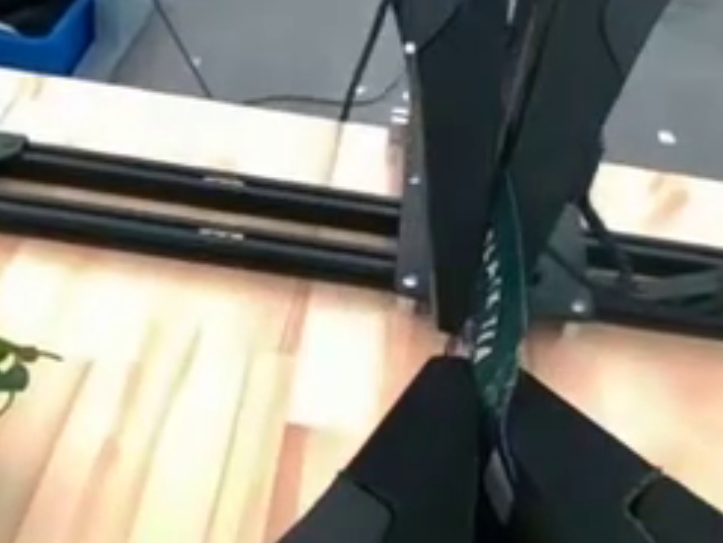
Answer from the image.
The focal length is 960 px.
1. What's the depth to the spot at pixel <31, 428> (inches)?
Roughly 20.0 inches
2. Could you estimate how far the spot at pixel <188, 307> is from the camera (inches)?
Roughly 23.1 inches
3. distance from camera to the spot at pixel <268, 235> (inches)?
Roughly 24.5 inches
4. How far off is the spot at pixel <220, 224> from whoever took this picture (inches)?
Roughly 24.7 inches
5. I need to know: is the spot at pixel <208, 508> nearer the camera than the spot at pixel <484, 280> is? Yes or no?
No
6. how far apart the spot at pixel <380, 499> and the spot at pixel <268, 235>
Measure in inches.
Roughly 21.9 inches
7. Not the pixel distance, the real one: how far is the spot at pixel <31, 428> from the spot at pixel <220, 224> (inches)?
Roughly 7.2 inches
